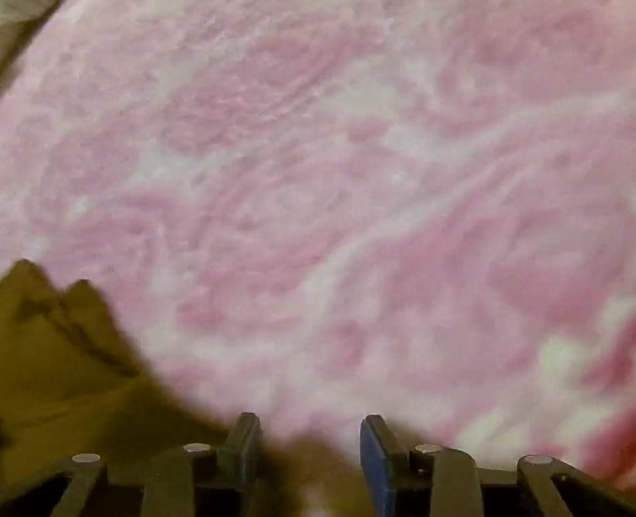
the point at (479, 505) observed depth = 7.3 cm.
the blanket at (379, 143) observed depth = 26.1 cm.
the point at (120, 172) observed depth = 35.5 cm.
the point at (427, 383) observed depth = 20.5 cm.
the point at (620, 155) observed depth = 20.4 cm.
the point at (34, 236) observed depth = 38.1 cm.
